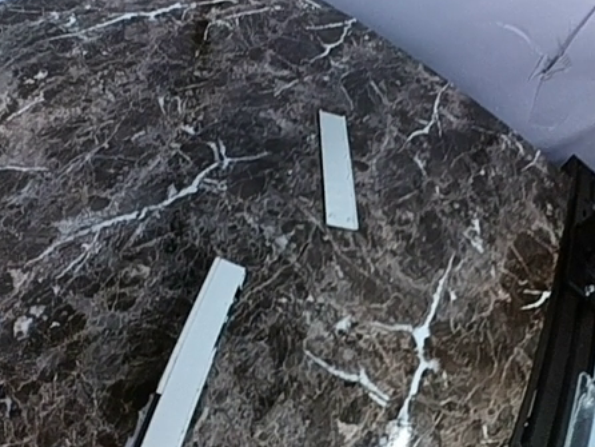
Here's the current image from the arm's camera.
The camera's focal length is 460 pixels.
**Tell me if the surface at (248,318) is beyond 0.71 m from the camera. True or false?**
false

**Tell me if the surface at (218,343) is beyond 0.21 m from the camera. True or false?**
true

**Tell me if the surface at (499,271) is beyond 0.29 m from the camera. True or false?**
true

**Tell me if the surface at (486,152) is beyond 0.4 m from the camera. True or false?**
true

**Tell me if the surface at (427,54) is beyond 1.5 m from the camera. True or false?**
false

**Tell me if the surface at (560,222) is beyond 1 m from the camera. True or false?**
false

